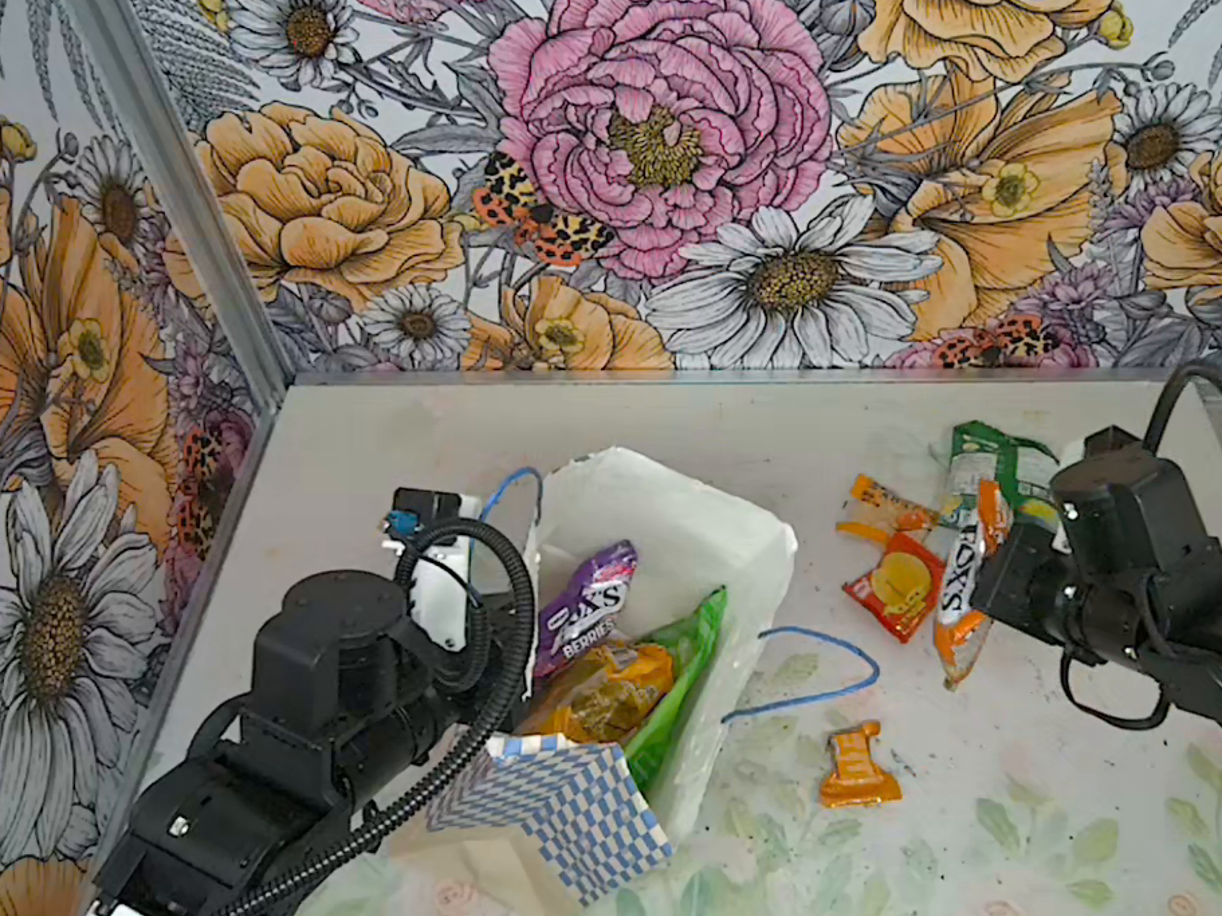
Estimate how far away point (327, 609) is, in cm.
48.5
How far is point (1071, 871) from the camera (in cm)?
86.8
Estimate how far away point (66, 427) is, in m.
0.871
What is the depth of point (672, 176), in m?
1.059
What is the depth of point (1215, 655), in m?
0.499
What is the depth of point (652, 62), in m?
0.964
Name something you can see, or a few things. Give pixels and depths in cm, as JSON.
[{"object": "yellow mango candy bag", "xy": [616, 685], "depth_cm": 83.9}, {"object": "purple candy bag", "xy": [585, 608], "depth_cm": 86.8}, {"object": "green Lays chips bag", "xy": [694, 641], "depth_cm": 84.1}, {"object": "small orange snack packet", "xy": [853, 778], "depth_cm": 90.5}]
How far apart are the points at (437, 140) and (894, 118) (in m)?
0.455
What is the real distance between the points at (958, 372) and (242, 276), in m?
0.849
